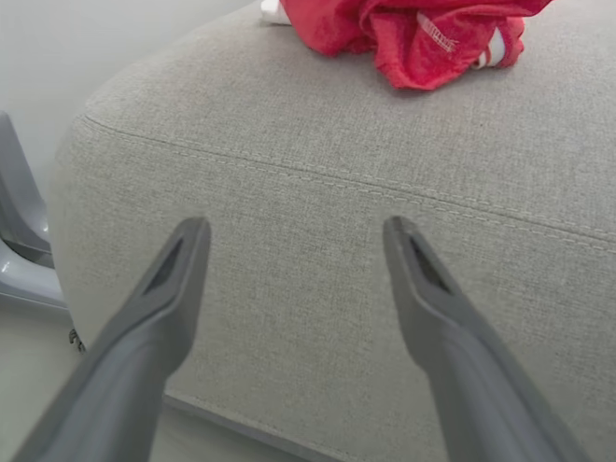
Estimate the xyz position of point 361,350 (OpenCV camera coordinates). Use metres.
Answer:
(0.031, 0.068, 0.268)

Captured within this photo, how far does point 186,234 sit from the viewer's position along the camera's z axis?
0.099m

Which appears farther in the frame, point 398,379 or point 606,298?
point 398,379

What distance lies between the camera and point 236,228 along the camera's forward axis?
0.262 m

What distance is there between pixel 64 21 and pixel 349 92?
0.481m

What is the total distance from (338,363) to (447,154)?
0.138 meters

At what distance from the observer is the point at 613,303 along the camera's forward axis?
0.213 metres

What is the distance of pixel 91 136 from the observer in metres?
0.300

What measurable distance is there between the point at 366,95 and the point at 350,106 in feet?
0.047

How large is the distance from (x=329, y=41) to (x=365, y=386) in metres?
0.226

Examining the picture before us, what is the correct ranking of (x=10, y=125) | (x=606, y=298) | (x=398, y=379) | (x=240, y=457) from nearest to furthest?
(x=606, y=298) < (x=398, y=379) < (x=240, y=457) < (x=10, y=125)

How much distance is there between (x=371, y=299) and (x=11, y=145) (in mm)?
497

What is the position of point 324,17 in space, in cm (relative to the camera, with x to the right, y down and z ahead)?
(1.1, -14.6, 30.2)

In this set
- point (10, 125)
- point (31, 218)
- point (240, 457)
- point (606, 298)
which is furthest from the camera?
point (31, 218)

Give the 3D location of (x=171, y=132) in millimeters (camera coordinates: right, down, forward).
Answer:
(-85, -61, 280)

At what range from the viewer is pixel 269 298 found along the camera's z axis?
27.3 centimetres

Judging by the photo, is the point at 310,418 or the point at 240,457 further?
the point at 240,457

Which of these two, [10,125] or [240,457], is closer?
[240,457]

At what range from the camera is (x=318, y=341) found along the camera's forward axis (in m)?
0.276

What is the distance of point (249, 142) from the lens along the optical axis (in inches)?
10.41

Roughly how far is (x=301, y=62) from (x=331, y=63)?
0.86 inches

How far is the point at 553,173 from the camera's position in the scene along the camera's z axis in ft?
0.759

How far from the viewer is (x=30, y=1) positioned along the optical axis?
0.510 meters
